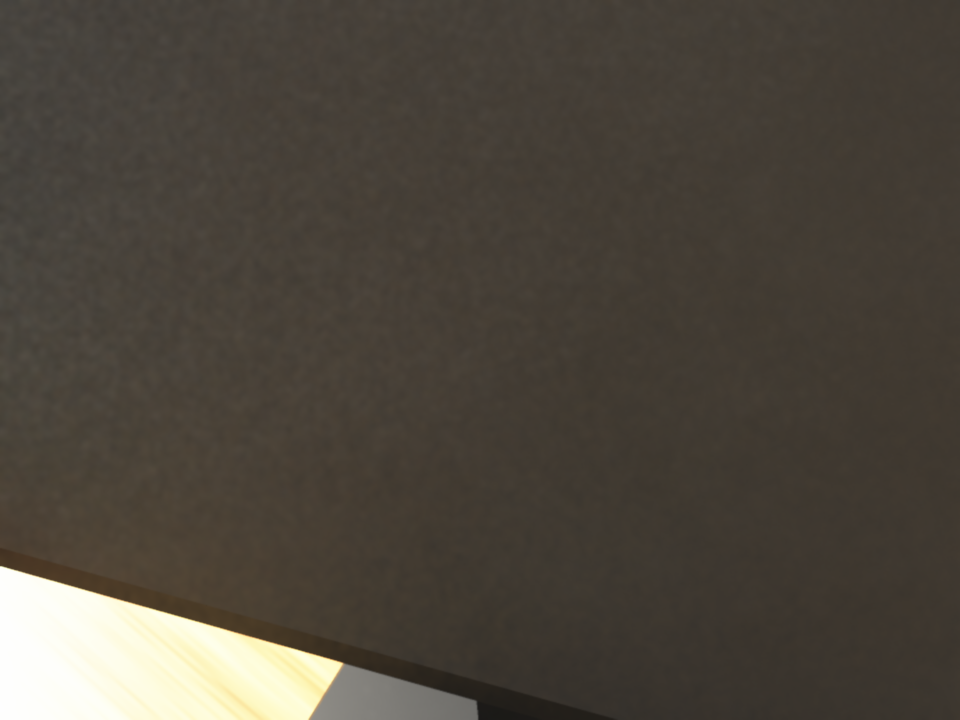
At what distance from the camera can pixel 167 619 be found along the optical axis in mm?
877

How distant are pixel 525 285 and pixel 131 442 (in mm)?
175

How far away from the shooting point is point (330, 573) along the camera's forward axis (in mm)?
710

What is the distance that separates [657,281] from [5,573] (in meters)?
0.421

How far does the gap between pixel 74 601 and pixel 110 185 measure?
11.66 inches

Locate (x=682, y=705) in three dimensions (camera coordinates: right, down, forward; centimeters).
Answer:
(6.3, 10.8, 68.0)

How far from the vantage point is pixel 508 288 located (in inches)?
23.65

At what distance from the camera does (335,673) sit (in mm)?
849

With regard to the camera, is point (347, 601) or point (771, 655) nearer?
point (771, 655)

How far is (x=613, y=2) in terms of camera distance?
0.528m

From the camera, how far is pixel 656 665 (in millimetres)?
674

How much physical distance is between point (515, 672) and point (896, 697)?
128mm

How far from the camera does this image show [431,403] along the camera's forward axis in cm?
64.1

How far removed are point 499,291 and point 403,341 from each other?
4.1 centimetres

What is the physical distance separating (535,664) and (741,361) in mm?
158

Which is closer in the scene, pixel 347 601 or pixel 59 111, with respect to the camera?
pixel 59 111

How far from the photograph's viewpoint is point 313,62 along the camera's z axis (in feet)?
1.898

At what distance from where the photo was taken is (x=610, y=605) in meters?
0.665

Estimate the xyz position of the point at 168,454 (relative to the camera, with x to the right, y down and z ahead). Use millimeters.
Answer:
(-101, 31, 706)

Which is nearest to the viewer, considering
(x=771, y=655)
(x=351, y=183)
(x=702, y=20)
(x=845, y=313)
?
(x=702, y=20)

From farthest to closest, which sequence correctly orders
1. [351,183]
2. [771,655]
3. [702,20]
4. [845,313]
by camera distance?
1. [771,655]
2. [351,183]
3. [845,313]
4. [702,20]

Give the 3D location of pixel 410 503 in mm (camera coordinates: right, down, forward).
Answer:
(-21, 44, 673)

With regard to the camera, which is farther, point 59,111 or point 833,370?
point 59,111
